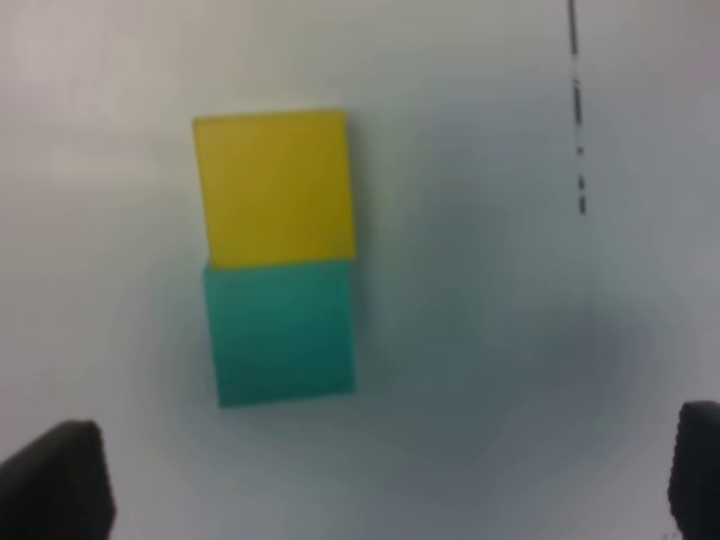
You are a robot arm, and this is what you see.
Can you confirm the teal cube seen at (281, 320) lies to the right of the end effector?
No
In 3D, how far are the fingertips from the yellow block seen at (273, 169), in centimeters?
9.4cm
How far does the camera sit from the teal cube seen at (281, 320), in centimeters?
20.0cm
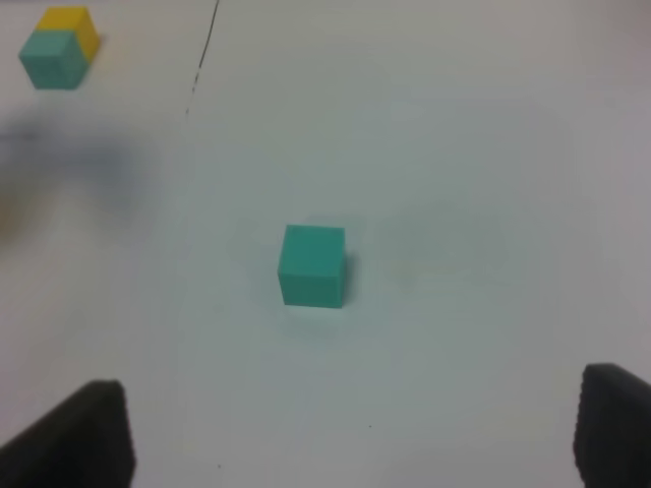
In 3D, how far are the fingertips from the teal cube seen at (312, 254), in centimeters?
26.0cm
